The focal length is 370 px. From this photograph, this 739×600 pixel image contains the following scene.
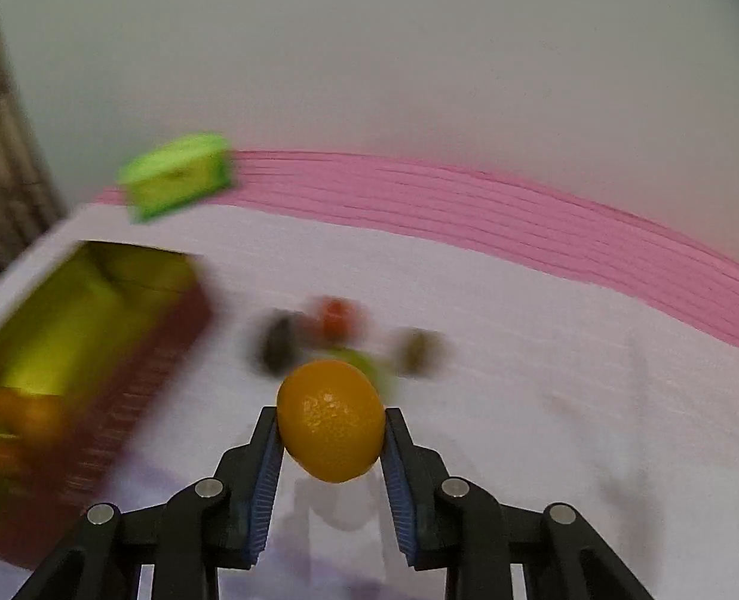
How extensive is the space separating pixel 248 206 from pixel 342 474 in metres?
0.329

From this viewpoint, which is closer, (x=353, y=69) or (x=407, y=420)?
(x=407, y=420)

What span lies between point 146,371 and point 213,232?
0.183 meters

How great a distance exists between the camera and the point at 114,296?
0.271 m

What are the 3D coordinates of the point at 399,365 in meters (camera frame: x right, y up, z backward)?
(0.018, -0.038, -0.213)

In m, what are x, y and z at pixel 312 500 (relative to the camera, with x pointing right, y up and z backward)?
(-0.026, -0.096, -0.157)

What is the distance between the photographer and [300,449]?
0.325 ft

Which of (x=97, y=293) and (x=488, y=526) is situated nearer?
(x=488, y=526)

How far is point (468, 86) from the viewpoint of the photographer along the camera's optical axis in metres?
0.334

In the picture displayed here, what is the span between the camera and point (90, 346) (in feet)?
0.755

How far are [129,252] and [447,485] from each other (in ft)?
0.925

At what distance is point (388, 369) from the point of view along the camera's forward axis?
0.212 metres

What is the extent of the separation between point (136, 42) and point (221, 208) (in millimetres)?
391

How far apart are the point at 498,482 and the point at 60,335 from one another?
1.155 feet

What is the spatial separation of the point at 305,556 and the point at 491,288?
21.0 cm

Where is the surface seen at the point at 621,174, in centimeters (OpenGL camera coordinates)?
(27.7, 13.9, -31.7)

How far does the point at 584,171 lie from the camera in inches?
13.25

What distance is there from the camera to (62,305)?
25.6 centimetres

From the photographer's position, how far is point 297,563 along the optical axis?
13.3 centimetres

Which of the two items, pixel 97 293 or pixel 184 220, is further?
pixel 184 220

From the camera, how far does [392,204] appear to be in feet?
1.136

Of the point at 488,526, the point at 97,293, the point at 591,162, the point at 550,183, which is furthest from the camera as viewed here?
the point at 550,183

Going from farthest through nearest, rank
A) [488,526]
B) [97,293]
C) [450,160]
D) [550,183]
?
[450,160]
[550,183]
[97,293]
[488,526]
